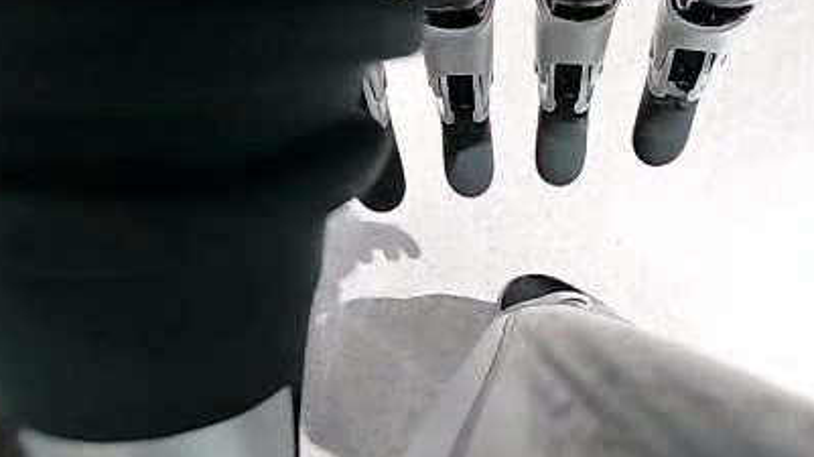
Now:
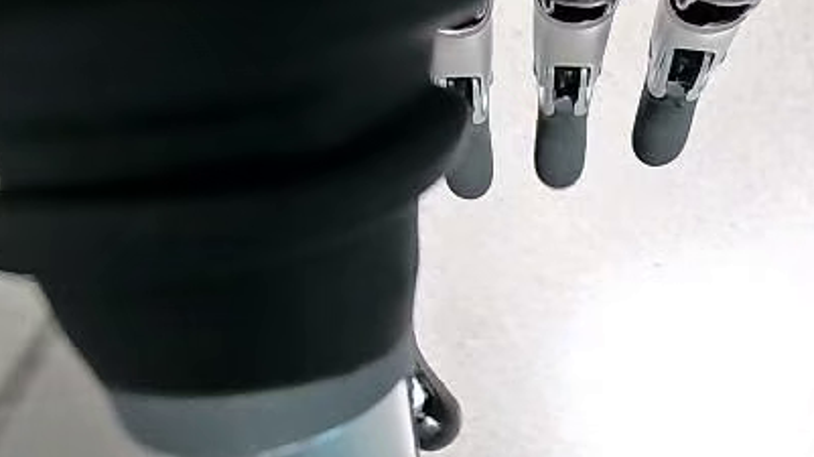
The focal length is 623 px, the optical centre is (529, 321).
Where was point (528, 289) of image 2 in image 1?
[709, 221]
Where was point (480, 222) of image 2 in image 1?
[634, 174]
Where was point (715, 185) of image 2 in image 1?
out of view
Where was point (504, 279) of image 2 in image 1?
[680, 221]
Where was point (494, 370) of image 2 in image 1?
[704, 318]
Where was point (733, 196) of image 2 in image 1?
out of view
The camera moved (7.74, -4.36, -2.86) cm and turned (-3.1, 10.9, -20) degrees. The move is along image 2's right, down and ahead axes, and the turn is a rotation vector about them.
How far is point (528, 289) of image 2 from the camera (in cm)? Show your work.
Match in image 1: (709, 221)
Lens distortion: small
Without the rotation = (709, 221) rotated by (3.1, -10.9, 20) degrees = (617, 237)
Parallax in x = 617 - 528 = 89 px
Pixels from centre = 617 - 529 = 88 px
Depth = (focal length × move right - pixels from centre × move ahead) / parallax = (623 × 7.74 - 88 × (-2.86)) / 89 = (4822.02 - (-251.68)) / 89 = 5073.7 / 89 = 57.0 cm
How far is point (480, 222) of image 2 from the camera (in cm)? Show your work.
Match in image 1: (634, 174)
Lens distortion: small
Without the rotation = (634, 174) rotated by (3.1, -10.9, 20) degrees = (567, 166)
Parallax in x = 567 - 480 = 87 px
Pixels from centre = 567 - 529 = 38 px
Depth = (focal length × move right - pixels from centre × move ahead) / parallax = (623 × 7.74 - 38 × (-2.86)) / 87 = (4822.02 - (-108.68)) / 87 = 4930.7 / 87 = 56.7 cm
